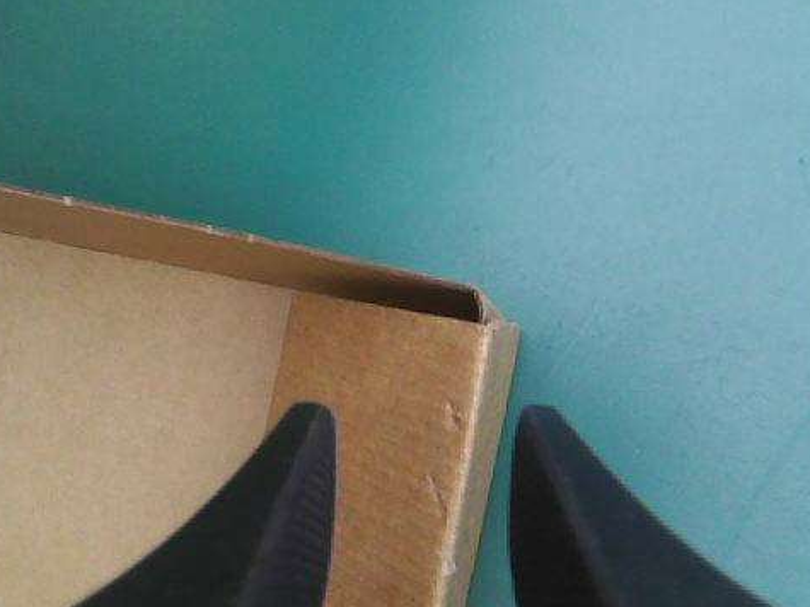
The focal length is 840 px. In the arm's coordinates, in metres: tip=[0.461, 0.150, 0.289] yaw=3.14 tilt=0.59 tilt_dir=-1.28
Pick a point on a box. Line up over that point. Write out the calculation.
Box: pixel (82, 364)
Where the gripper would land: (514, 433)
Gap right in the picture ~ -0.179 m
Gap up in the picture ~ 0.025 m
Picture right, in the arm's axes = (cos(yaw), sin(yaw)) = (cos(3.14), sin(3.14)) = (-1.000, 0.002)
Picture up, in the arm's axes = (-sin(yaw), cos(yaw)) = (-0.002, -1.000)
Move = gap right * picture right + gap up * picture up = -0.179 * (-1.000, 0.002) + 0.025 * (-0.002, -1.000) = (0.179, -0.025) m
Goal = tip + move = (0.461, 0.150) + (0.179, -0.025) = (0.640, 0.125) m
Length of the move = sqrt(0.179**2 + (-0.025)**2) = 0.181 m
Lined up to begin with (within 0.02 m)? 0.181 >= 0.02, so no
